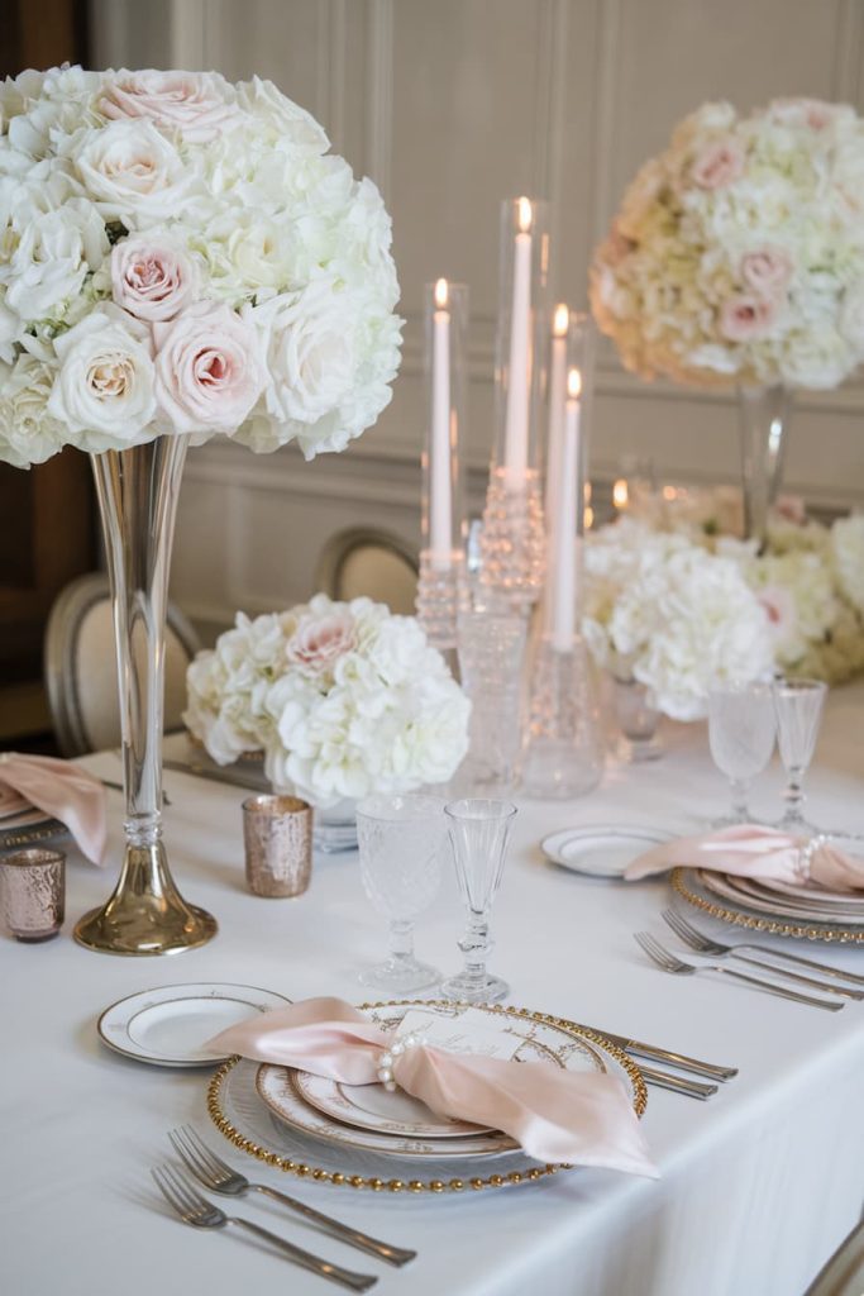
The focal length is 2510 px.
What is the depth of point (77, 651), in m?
3.432
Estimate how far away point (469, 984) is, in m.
2.177
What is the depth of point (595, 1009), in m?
2.171
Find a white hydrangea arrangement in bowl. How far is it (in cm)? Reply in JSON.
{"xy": [332, 700], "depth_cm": 251.2}
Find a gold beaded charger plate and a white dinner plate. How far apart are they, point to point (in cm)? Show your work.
Gold beaded charger plate: at (410, 1165), depth: about 181.5 cm
White dinner plate: at (383, 1101), depth: about 190.1 cm
Gap across the image: about 3.6 cm
Depth gap = 190.1 - 181.5 = 8.6 cm
Straight-line distance = sqrt(gap across the image^2 + depth gap^2) = sqrt(3.6^2 + 8.6^2) = 9.3 cm
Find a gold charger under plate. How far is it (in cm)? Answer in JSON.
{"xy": [437, 1182], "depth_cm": 178.5}
